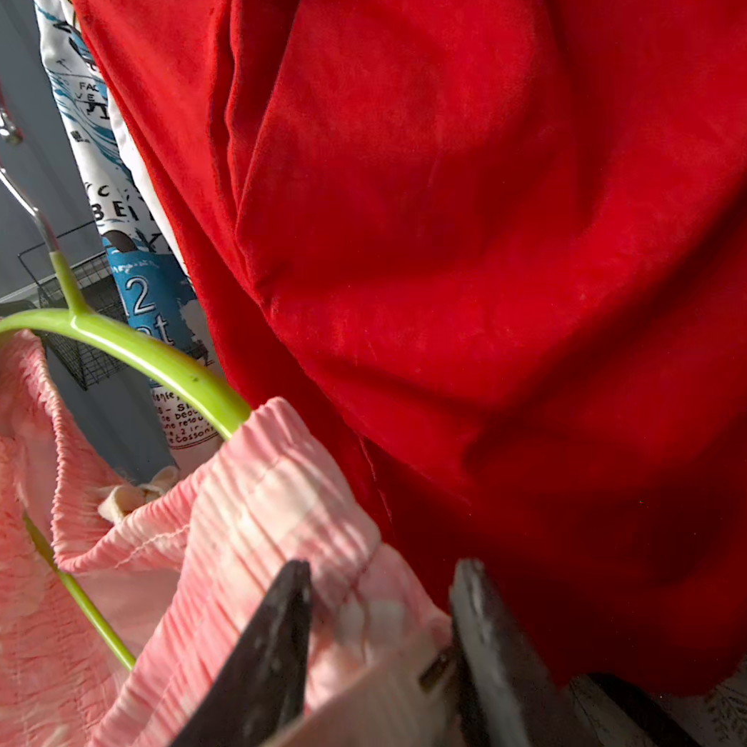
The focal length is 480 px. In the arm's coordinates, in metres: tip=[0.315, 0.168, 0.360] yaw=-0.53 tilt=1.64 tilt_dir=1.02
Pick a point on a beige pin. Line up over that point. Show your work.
Beige pin: pixel (375, 701)
Spot straight below the gripper: (391, 586)
Error right in the picture ~ 0.000 m
Error up in the picture ~ -0.024 m
Picture right, in the arm's axes = (cos(yaw), sin(yaw)) = (cos(-0.53), sin(-0.53)) = (0.863, -0.506)
Picture up, in the arm's axes = (-sin(yaw), cos(yaw)) = (0.506, 0.863)
Move = error right * picture right + error up * picture up = 0.000 * (0.863, -0.506) + (-0.024) * (0.506, 0.863) = (-0.012, -0.021) m
New position = tip + move = (0.315, 0.168) + (-0.012, -0.021) = (0.303, 0.147) m
Length of the move = sqrt((-0.012)**2 + (-0.021)**2) = 0.024 m
Lined up before the move (within 0.02 m)? 0.024 >= 0.02, so no
